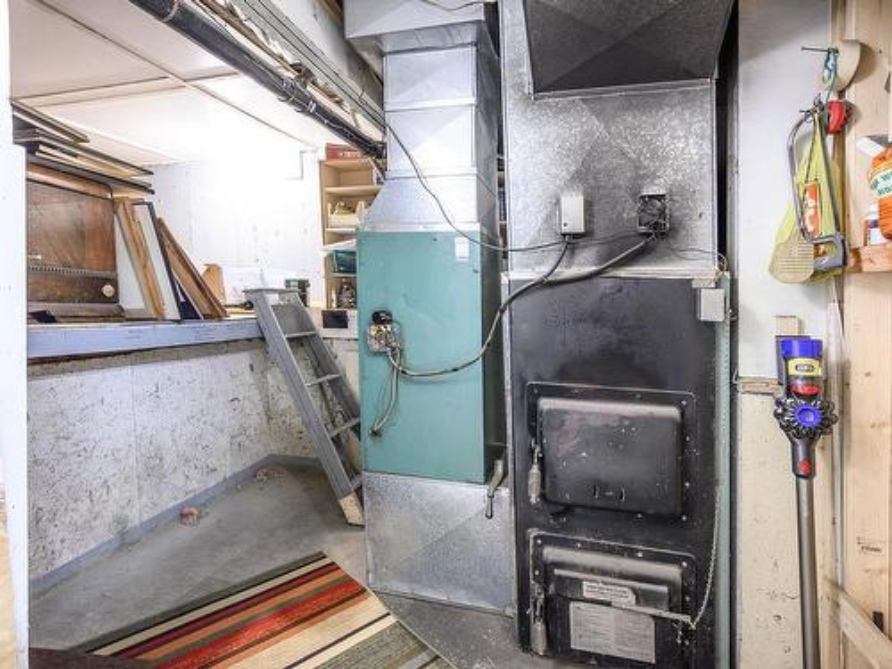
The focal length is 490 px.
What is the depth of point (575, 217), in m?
1.634
